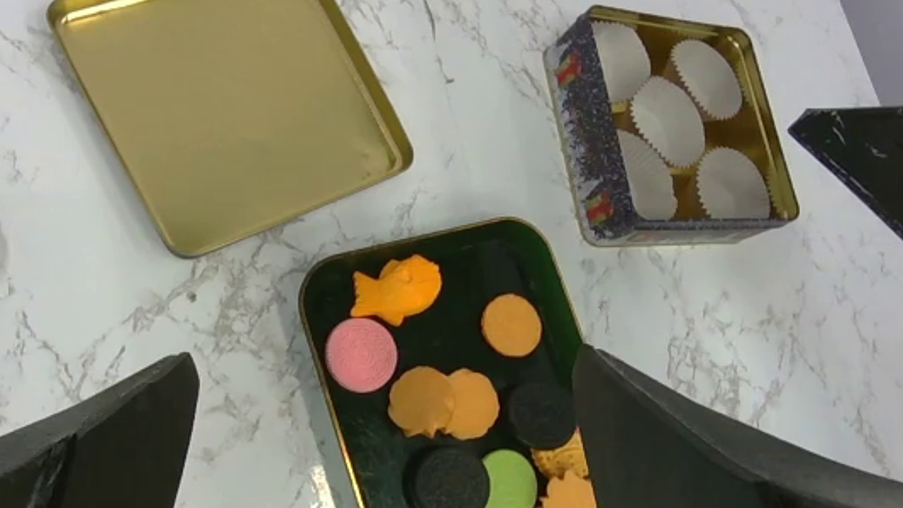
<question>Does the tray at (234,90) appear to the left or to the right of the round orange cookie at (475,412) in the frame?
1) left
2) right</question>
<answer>1</answer>
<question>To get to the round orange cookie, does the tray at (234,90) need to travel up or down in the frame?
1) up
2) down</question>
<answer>2</answer>
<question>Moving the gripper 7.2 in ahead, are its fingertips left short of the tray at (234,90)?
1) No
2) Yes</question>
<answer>2</answer>
